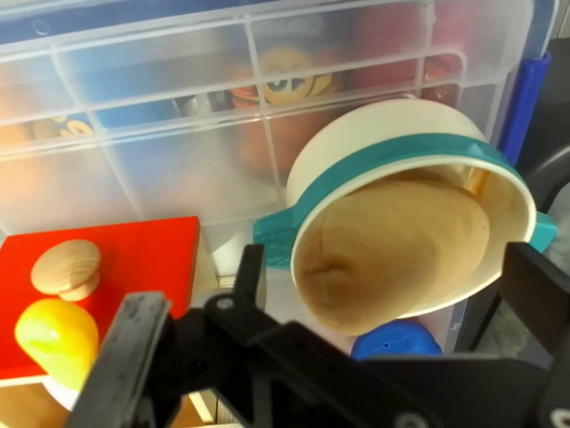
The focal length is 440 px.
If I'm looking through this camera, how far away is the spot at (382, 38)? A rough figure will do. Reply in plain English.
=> The z-distance from the camera to the spot at (382, 38) is 8 inches.
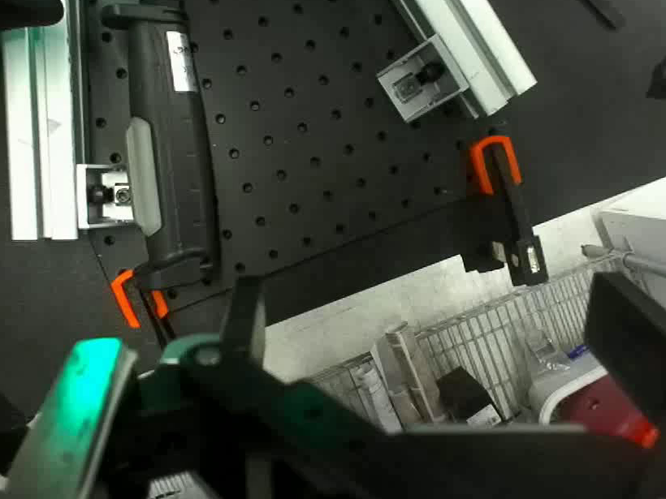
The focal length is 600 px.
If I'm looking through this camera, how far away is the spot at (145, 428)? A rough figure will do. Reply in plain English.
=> The z-distance from the camera to the spot at (145, 428) is 4 inches.
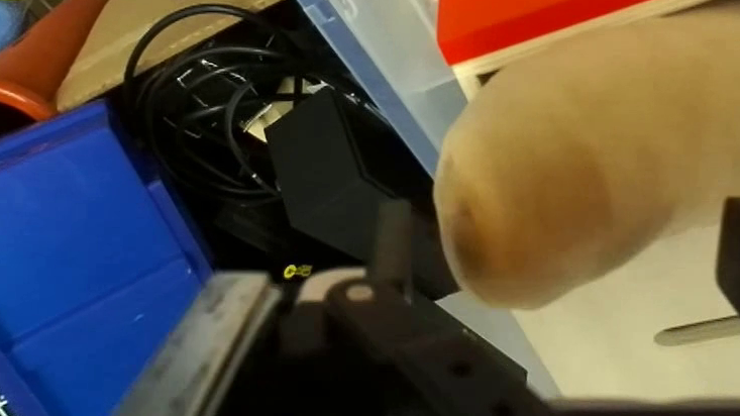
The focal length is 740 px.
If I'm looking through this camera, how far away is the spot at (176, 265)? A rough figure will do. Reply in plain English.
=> The z-distance from the camera to the spot at (176, 265) is 19 inches.
